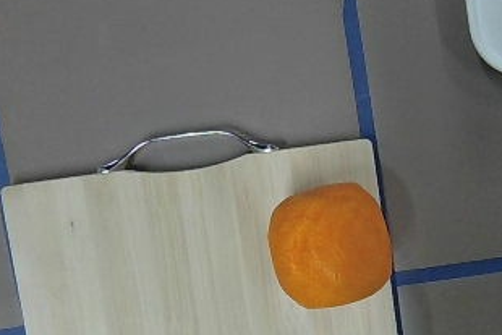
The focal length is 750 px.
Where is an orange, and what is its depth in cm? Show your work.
Pixel: (327, 230)
Edges: (315, 189), (344, 303)
Span in the image = √((344 - 315)² + (303 - 189)²) = 118 px
Actual span ≈ 6.7 cm
Distance from the camera = focal length × actual span / span in the image = 750 × 6.7 / 118 = 42.6 cm
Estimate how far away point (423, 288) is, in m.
0.50
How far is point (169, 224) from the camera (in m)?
0.48
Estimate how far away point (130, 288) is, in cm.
48.7
